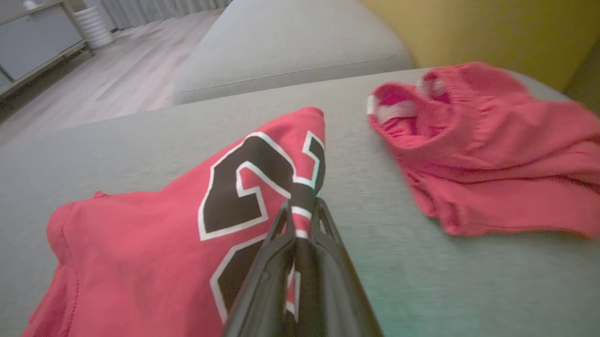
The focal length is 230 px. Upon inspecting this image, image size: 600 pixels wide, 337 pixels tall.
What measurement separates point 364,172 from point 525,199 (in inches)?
4.30

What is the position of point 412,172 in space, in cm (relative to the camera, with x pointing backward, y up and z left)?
(-17.7, 1.1, -8.7)

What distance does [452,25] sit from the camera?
0.398m

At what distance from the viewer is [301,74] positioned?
469 millimetres

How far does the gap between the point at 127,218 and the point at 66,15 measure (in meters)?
3.214

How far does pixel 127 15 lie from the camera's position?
116.43 inches

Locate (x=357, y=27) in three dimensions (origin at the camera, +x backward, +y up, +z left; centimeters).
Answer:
(-53.3, 37.4, -13.5)

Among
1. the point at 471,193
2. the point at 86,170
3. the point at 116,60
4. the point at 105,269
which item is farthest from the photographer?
the point at 116,60

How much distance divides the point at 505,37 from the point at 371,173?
0.424 meters

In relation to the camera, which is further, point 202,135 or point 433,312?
point 202,135

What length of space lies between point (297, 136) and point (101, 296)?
0.458 feet

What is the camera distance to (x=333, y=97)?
292 millimetres

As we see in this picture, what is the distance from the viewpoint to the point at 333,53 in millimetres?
472

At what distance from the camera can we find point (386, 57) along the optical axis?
470 mm

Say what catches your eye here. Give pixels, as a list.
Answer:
- jersey (140, 244)

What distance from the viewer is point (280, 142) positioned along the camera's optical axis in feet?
0.345

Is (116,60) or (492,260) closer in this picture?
(492,260)

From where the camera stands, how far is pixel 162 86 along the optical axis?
140.4cm
